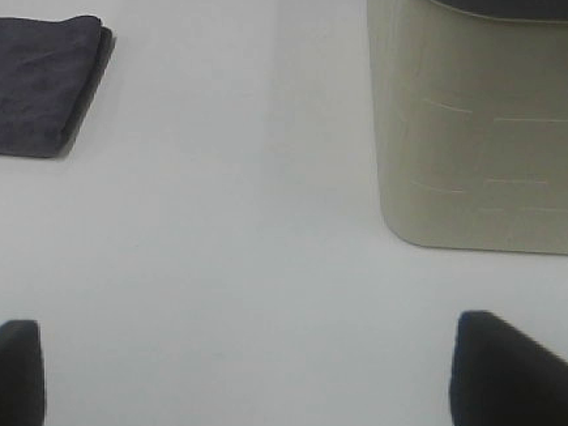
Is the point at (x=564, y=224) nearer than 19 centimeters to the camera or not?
No.

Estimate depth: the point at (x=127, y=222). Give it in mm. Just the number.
462

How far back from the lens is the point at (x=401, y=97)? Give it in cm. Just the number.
37.4

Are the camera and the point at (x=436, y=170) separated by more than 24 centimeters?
Yes.

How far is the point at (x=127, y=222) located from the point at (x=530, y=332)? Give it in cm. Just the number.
27.5

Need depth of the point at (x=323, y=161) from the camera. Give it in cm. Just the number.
50.8

